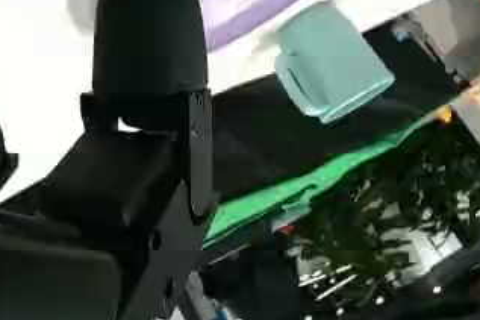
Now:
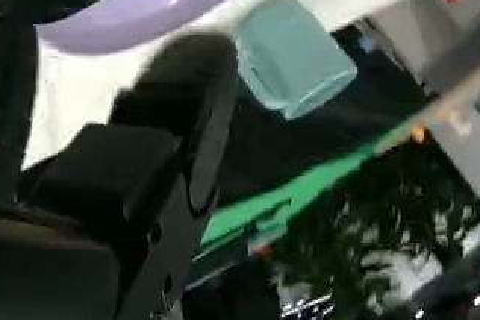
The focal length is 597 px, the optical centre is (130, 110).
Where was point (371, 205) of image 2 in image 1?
[393, 182]
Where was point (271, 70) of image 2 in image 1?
[308, 74]
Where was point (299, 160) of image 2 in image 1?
[326, 147]
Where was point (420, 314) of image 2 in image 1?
[437, 289]
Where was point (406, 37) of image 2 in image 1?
[438, 24]
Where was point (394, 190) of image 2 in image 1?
[417, 168]
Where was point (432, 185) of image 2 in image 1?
[455, 164]
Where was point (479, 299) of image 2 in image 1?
out of view
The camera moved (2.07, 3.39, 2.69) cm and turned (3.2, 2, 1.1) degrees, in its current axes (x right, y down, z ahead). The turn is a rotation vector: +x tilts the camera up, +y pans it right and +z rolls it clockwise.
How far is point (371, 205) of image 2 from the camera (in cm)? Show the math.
Match in image 1: (393, 182)
Lens distortion: small
With the camera's turn undone = (393, 182) rotated by (-3.2, -2, -1.1) degrees = (372, 210)
Parallax in y = 210 - 205 = 5 px, too small to triangulate
Estimated depth ~ 398.0 cm
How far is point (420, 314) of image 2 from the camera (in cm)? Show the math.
Match in image 1: (437, 289)
Lens distortion: small
With the camera's turn undone = (437, 289) rotated by (-3.2, -2, -1.1) degrees = (420, 317)
Parallax in y = 317 - 314 = 3 px, too small to triangulate
Estimated depth ~ 452.3 cm
